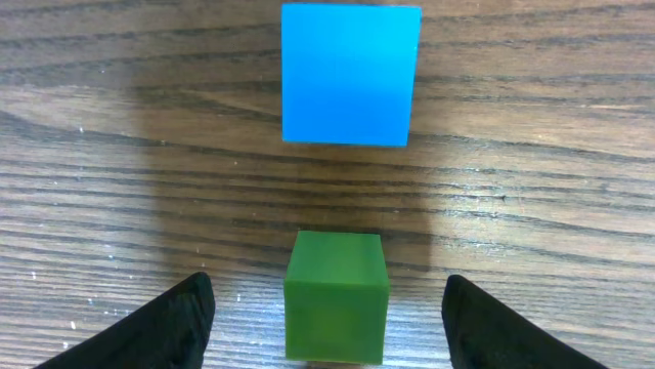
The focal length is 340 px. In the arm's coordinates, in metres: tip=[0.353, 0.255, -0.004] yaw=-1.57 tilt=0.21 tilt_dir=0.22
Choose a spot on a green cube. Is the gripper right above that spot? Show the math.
Green cube: at (337, 292)
Where the gripper would land: (326, 291)
Gap right in the picture: about 0.003 m
Gap up in the picture: about 0.011 m
Picture right, in the arm's axes = (cos(yaw), sin(yaw)) = (cos(-1.57), sin(-1.57)) = (0.001, -1.000)
Picture up, in the arm's axes = (-sin(yaw), cos(yaw)) = (1.000, 0.001)
Move = gap right * picture right + gap up * picture up = 0.003 * (0.001, -1.000) + 0.011 * (1.000, 0.001) = (0.011, -0.003) m
Target = tip + move = (0.353, 0.255) + (0.011, -0.003) = (0.364, 0.252) m
Distance to move = sqrt(0.011^2 + (-0.003)^2) = 0.011 m
Lined up (within 0.02 m)? 0.011 < 0.02, so yes
